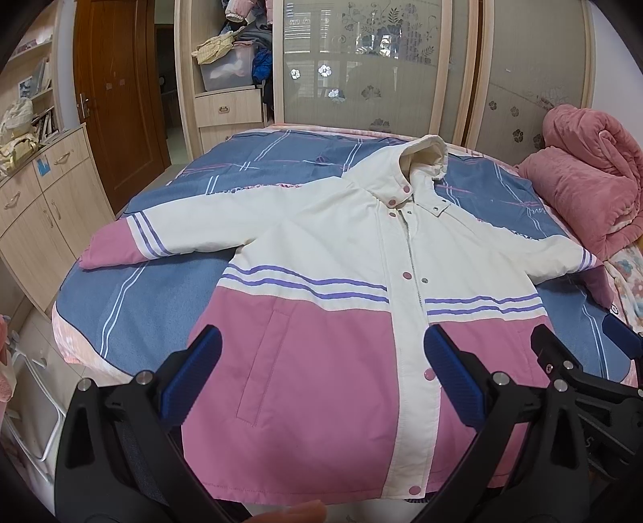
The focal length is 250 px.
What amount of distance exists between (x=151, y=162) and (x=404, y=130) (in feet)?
6.720

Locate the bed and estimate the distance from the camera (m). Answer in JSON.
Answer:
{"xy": [168, 289], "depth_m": 0.322}

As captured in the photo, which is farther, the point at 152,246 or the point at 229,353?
the point at 152,246

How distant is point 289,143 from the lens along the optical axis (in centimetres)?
81.6

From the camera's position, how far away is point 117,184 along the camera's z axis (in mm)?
1377

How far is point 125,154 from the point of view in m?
1.377

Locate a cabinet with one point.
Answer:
(40, 209)

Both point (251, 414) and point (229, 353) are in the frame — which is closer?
point (251, 414)

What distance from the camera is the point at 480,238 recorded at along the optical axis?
0.429 meters

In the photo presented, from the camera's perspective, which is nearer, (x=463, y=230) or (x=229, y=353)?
(x=229, y=353)

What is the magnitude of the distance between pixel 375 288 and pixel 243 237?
0.679ft

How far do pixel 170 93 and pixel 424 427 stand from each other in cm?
473.6

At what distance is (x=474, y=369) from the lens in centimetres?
7.0

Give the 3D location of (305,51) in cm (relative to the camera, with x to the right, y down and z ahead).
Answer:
(-7.2, -95.0, 84.6)

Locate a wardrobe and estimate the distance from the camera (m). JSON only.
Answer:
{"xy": [361, 68], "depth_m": 0.883}

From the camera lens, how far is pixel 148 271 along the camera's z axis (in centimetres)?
34.2

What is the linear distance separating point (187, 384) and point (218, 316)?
220 millimetres

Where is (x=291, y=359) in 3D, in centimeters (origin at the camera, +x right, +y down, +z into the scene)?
(-3.2, 11.1, 25.4)

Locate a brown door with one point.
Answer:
(116, 100)

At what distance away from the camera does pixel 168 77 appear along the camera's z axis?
2.744 meters

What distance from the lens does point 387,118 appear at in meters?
1.040
